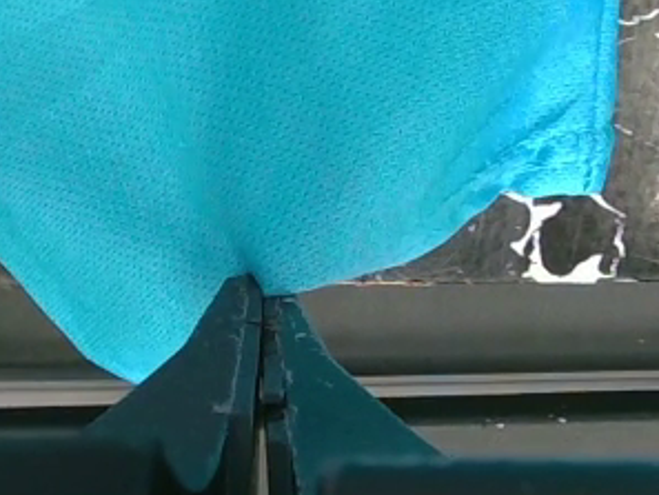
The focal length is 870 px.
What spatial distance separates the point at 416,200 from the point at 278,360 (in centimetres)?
7.9

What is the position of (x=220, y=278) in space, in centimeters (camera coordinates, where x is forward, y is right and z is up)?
(17.3, -2.2, -0.6)

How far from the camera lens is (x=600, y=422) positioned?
0.247m

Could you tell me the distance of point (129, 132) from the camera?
0.560 feet

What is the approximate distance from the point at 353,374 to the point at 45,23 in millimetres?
122

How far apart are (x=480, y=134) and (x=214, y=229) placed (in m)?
0.058

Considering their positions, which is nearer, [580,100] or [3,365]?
[580,100]

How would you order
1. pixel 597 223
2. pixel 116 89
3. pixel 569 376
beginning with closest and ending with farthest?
pixel 116 89 → pixel 597 223 → pixel 569 376

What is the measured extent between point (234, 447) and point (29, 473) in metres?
0.048

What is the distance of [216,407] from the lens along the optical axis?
9.1cm

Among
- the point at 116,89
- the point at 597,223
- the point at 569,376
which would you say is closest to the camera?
the point at 116,89

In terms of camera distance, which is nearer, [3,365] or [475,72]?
[475,72]

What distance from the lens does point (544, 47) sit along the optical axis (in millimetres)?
177

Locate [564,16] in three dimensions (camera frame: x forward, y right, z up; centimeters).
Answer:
(17.5, 4.7, 4.7)

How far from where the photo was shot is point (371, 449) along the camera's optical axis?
0.081 metres

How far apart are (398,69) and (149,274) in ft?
0.213

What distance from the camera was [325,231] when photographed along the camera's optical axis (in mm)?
171

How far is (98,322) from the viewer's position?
0.591ft

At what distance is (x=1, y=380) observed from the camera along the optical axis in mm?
230

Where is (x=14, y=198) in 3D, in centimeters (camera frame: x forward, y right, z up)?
(17.5, -6.5, 1.0)

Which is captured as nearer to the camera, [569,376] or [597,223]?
[597,223]

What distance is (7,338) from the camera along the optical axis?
8.70 inches

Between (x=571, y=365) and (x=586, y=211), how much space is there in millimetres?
49
